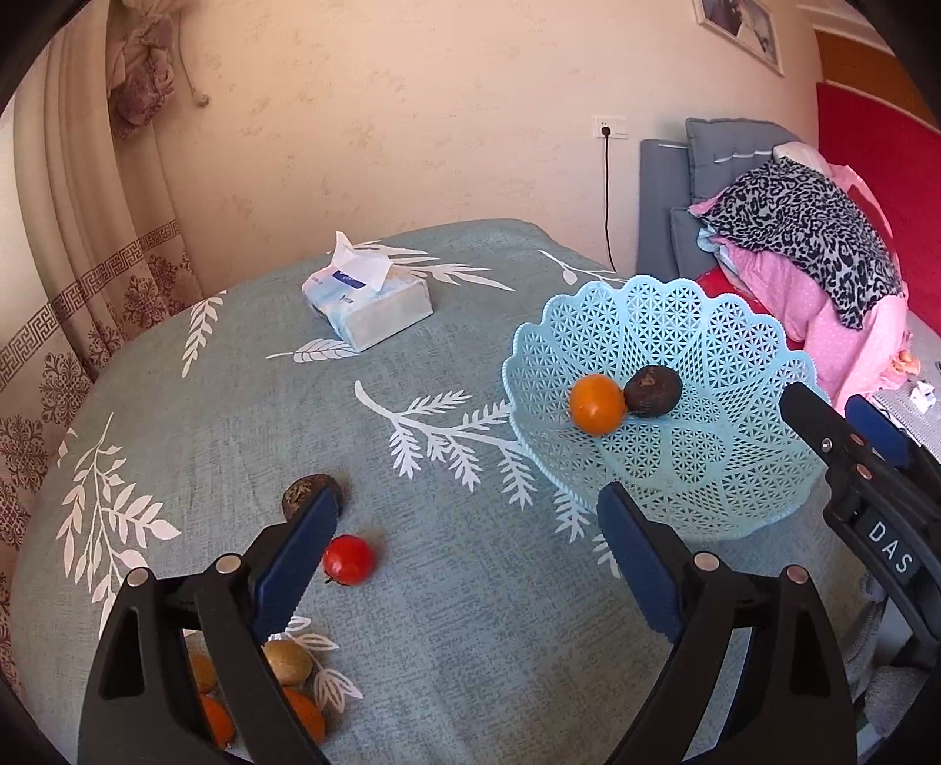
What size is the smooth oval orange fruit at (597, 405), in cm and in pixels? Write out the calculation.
Real size ≈ 3.9 cm
Edge pixels: (590, 374), (604, 434)
Size in the image = √((604 − 590)² + (434 − 374)²) = 62 px
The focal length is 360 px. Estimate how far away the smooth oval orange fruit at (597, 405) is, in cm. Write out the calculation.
Distance from the camera = focal length × real size ÷ size in the image = 360 × 3.9 ÷ 62 = 22.6 cm
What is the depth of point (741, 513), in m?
0.143
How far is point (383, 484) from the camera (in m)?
0.223
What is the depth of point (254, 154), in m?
0.767
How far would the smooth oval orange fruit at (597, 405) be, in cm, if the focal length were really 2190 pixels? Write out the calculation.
Distance from the camera = focal length × real size ÷ size in the image = 2190 × 3.9 ÷ 62 = 137.8 cm
